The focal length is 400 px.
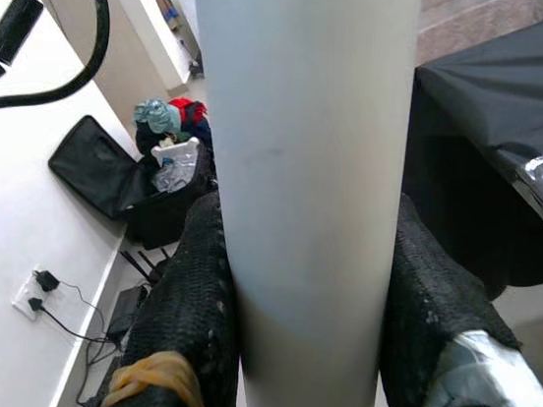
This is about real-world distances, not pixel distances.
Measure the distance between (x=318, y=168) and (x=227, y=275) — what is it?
25 millimetres

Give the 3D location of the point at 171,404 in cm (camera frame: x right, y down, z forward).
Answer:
(-1.5, 3.1, 6.0)

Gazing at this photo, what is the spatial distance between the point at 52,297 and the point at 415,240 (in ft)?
4.109

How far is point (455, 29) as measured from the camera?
87.0 centimetres

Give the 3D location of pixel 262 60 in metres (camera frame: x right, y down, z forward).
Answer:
(-0.001, -0.020, 0.056)

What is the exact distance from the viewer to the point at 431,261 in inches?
2.55

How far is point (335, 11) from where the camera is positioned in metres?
0.055

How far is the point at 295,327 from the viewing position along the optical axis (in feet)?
0.207

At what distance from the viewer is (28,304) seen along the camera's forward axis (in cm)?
102.6

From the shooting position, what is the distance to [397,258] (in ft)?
0.221

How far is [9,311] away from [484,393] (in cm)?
116.9

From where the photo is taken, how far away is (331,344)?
64mm

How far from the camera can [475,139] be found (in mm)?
319

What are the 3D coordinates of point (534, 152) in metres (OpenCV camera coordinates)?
(0.177, -0.034, 0.267)

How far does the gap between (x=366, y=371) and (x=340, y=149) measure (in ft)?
0.137

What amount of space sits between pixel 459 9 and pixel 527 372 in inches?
38.25

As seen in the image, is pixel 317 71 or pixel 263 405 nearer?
pixel 317 71

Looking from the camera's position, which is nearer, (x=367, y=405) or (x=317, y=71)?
(x=317, y=71)

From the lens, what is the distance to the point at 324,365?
0.067 meters
